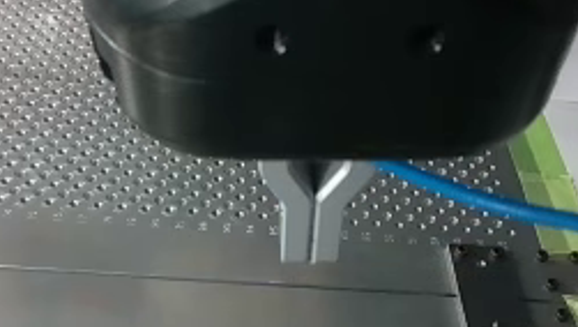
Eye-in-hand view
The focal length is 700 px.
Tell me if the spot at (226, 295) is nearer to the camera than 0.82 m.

yes

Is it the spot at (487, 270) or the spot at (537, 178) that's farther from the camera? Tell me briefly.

The spot at (537, 178), by depth.

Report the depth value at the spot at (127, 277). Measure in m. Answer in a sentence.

It's roughly 0.536 m from the lens.

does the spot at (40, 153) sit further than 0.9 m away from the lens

no

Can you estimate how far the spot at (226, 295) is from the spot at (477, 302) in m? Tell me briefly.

Just about 0.200 m.

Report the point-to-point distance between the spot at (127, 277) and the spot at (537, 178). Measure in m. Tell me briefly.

approx 0.396 m

